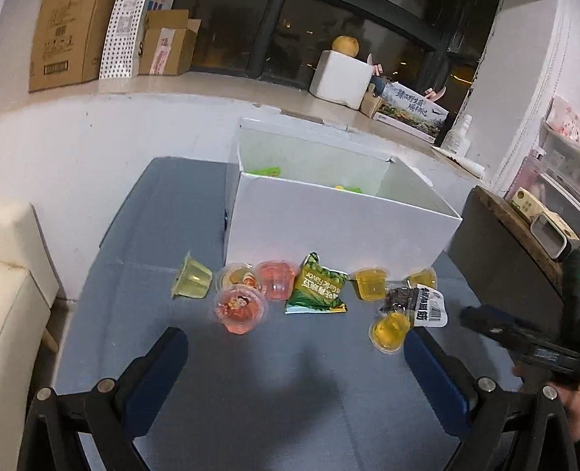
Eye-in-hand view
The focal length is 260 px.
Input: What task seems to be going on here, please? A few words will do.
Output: Apparently sorting small items into a bin
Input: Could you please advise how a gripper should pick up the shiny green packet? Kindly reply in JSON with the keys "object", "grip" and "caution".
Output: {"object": "shiny green packet", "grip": "pinch it gently by opposite edges", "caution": "avoid squeezing hard, as the wrapper could tear or its contents could be crushed"}
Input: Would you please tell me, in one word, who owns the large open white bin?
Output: Unknown
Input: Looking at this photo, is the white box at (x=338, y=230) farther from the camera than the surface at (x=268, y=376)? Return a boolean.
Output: True
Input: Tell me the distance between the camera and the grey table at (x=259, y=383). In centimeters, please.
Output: 19.3 centimeters.
